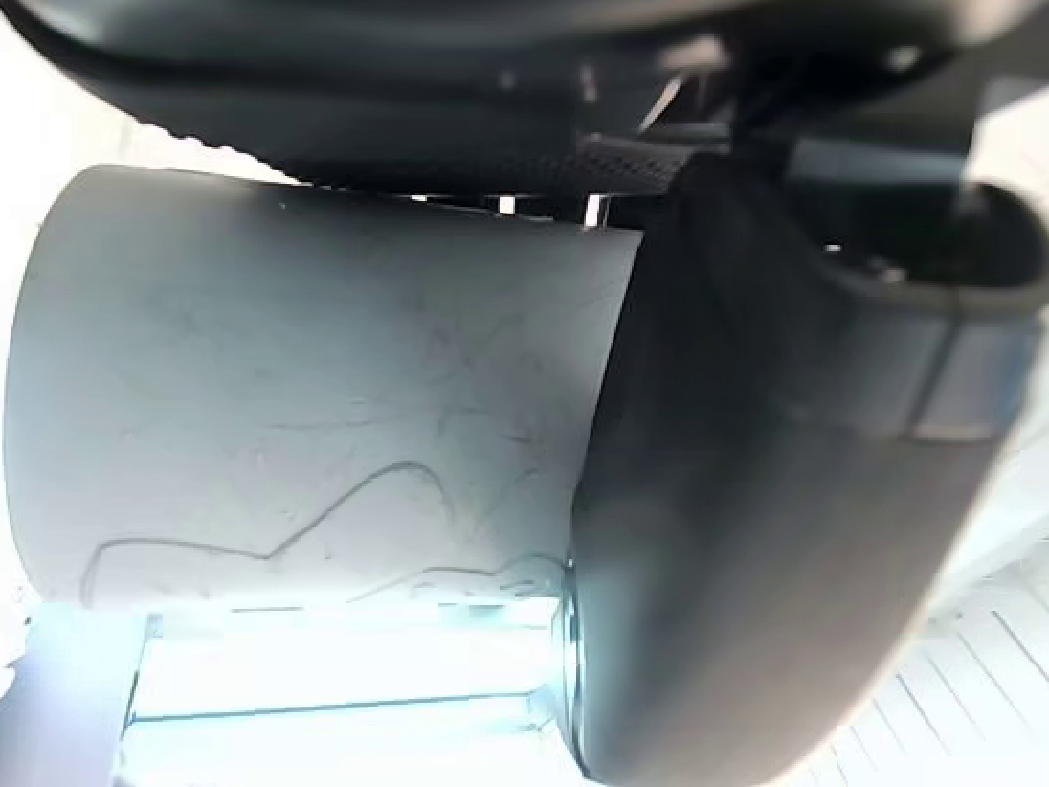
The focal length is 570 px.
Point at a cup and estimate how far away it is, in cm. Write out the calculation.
Location: (318, 424)
Edge pixels: (281, 608), (337, 195)
Size in pixels = sqrt((337 - 281)^2 + (608 - 195)^2) = 417 px
Physical size: about 6.1 cm
Depth = focal length * physical size / size in pixels = 570 * 6.1 / 417 = 8.3 cm
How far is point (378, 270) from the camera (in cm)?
8.2
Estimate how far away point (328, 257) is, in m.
0.08
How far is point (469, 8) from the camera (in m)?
0.04
